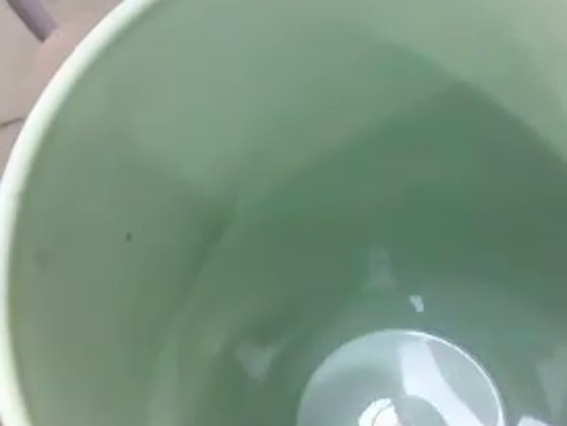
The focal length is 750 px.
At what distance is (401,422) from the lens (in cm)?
16.8

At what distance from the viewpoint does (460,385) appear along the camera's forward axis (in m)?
0.168

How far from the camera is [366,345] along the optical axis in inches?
6.90

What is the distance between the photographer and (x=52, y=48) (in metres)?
0.620

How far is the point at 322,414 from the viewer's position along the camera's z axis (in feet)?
0.564

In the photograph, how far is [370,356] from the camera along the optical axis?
0.175 m

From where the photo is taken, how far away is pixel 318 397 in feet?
0.569
